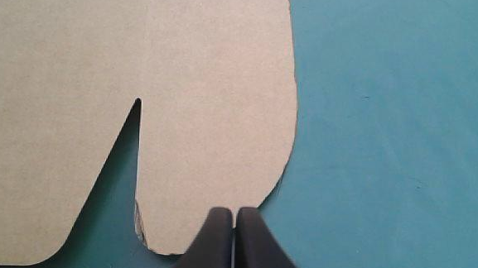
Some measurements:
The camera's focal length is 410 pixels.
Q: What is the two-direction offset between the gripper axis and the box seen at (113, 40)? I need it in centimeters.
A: Left by 8.1 centimeters, up by 3.1 centimeters.
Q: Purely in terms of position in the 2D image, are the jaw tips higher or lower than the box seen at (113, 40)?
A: Lower.
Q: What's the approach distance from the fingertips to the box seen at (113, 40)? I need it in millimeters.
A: Approx. 183 millimeters.
